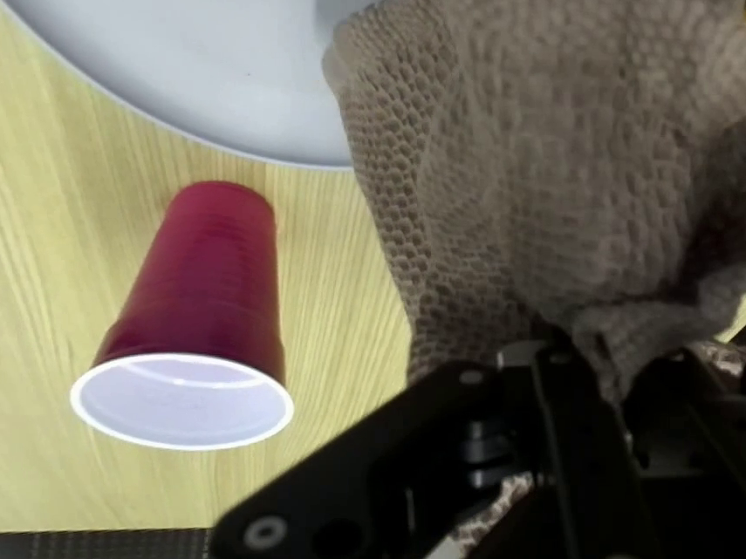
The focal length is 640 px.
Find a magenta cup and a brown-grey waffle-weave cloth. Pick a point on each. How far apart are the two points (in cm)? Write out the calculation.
Magenta cup: at (205, 294), depth ~ 28.7 cm
Brown-grey waffle-weave cloth: at (564, 146), depth ~ 13.1 cm
Offset in the image plane ~ 14.3 cm
Depth offset = 28.7 - 13.1 = 15.6 cm
Straight-line distance = sqrt(offset in the image plane**2 + depth offset**2) = sqrt(14.3**2 + 15.6**2) = 21.2 cm
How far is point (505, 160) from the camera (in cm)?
13.6
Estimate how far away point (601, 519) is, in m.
0.077
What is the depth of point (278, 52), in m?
0.282
